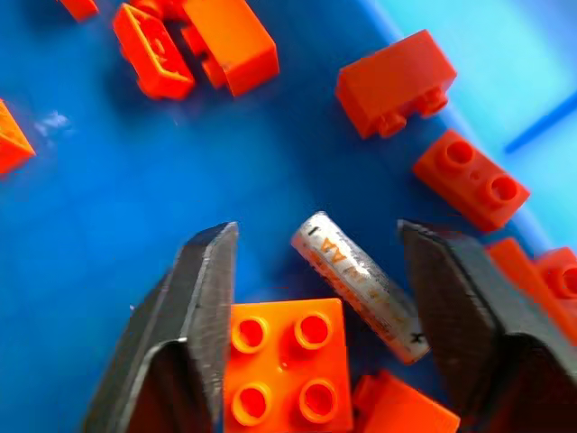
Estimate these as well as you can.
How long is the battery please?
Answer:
Approx. 1.9 inches
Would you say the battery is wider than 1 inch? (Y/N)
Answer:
N
